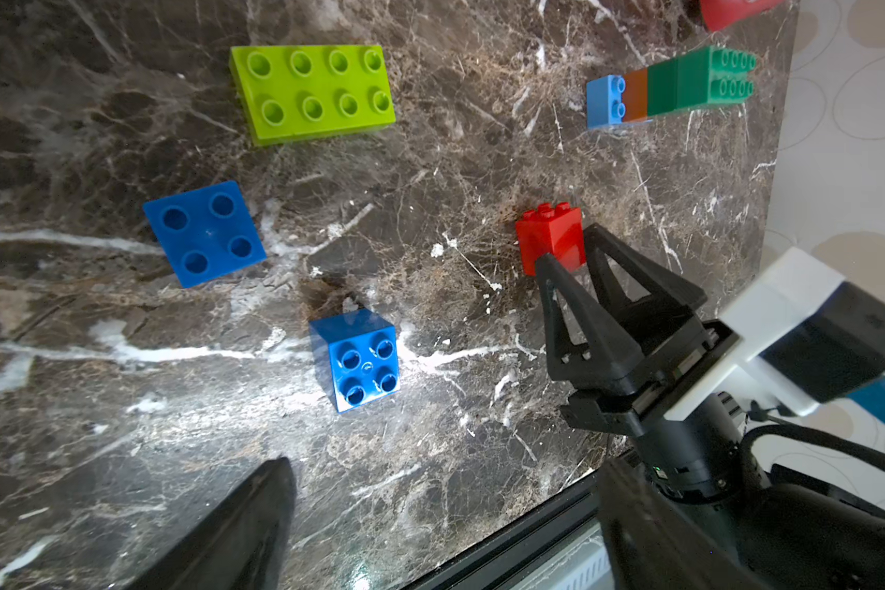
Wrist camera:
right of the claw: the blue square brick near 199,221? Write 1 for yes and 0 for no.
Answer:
0
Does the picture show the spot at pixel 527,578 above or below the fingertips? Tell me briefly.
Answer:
In the picture, the spot at pixel 527,578 is below the fingertips.
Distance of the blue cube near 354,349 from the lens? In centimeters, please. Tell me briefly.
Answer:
15.1 cm, roughly.
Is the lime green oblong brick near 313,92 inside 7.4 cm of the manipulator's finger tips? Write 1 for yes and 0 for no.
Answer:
0
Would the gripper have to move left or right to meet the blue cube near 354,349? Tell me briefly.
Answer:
Easy: left.
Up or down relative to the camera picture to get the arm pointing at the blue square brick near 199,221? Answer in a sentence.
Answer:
Shift up, then it points at the blue square brick near 199,221.
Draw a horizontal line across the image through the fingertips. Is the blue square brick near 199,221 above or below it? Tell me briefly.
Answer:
In the image, the blue square brick near 199,221 is above the fingertips.
